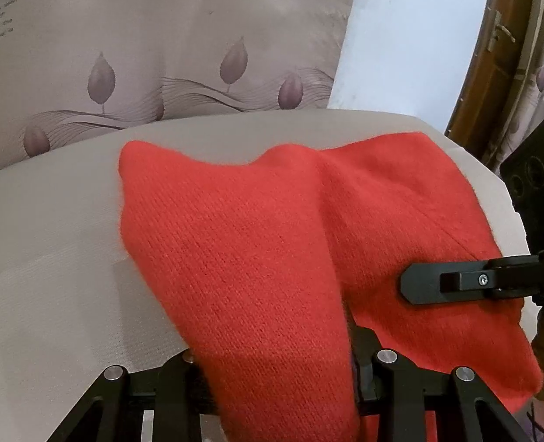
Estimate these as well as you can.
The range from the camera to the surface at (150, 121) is forty-three centimetres.
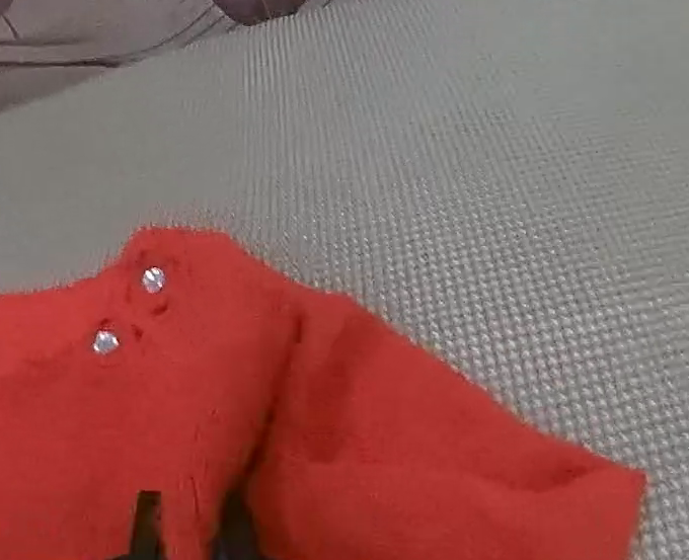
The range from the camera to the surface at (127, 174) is twenty-five centimetres.
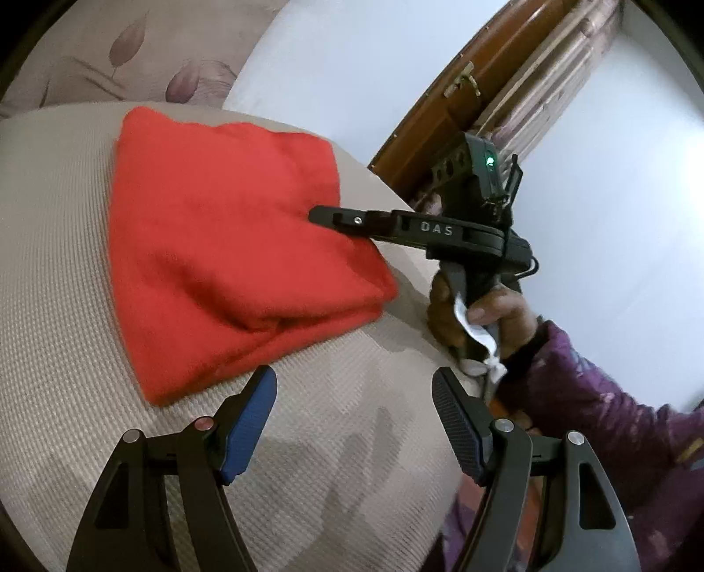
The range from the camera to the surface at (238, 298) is eleven centimetres.
